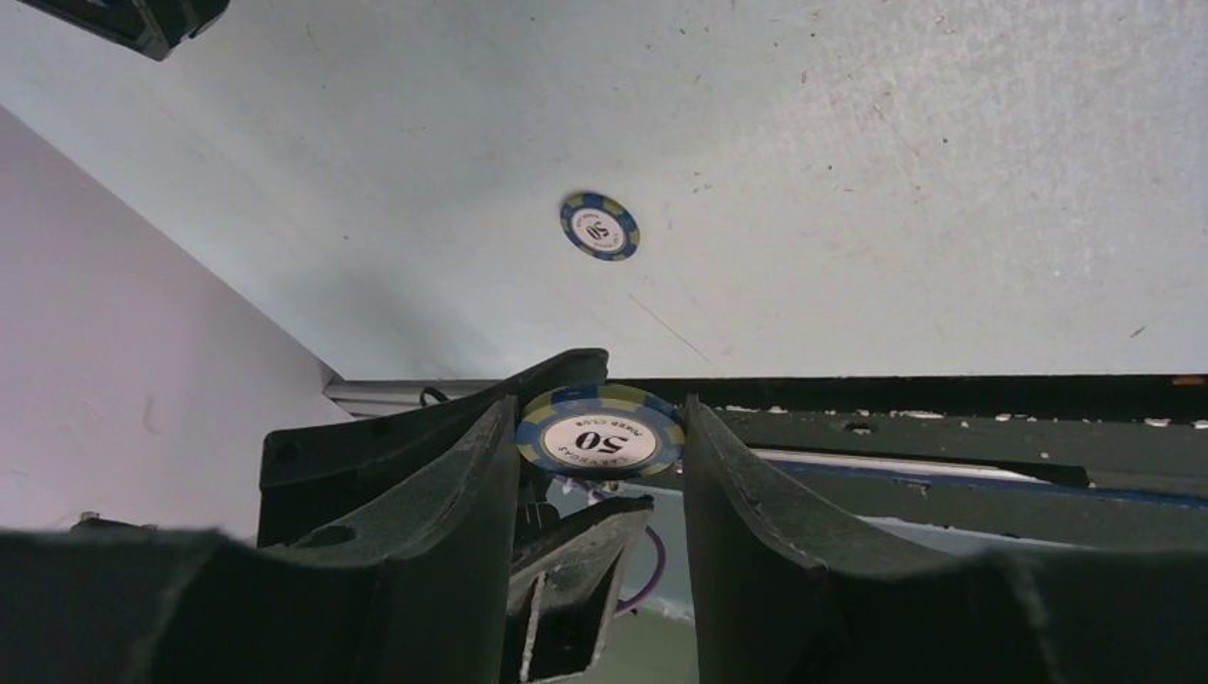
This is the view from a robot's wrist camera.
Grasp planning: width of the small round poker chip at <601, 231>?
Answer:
4.0 cm.
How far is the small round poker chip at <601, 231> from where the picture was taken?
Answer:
29.0 cm.
